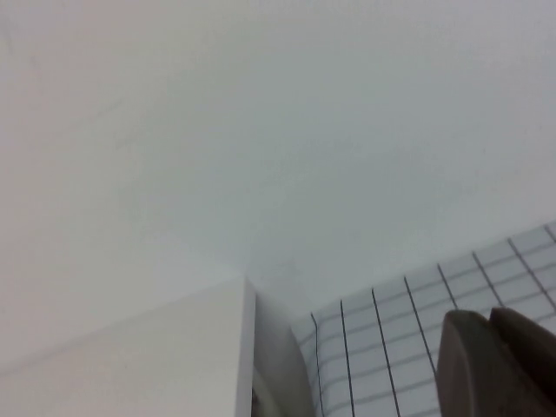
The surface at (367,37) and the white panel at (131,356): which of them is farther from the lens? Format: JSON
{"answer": "white panel at (131,356)"}
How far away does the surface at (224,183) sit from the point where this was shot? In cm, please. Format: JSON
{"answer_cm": 73.3}
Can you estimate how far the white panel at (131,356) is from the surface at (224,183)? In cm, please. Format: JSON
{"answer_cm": 28.3}
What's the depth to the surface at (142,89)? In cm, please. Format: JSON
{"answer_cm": 67.2}
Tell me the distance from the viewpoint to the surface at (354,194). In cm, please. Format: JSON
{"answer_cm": 74.5}
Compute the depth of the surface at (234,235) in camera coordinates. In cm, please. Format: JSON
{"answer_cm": 77.5}
